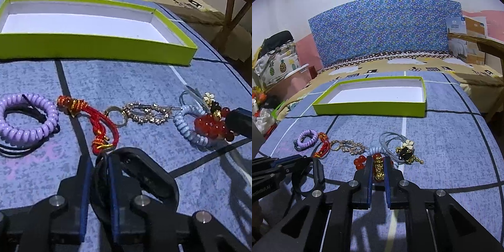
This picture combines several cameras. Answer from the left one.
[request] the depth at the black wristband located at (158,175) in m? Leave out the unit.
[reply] 0.126
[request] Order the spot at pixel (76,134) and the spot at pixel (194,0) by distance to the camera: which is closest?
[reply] spot at pixel (76,134)
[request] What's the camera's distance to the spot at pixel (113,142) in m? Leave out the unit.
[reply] 0.162
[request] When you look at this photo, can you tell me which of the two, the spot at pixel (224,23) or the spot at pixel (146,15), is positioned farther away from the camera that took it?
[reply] spot at pixel (224,23)
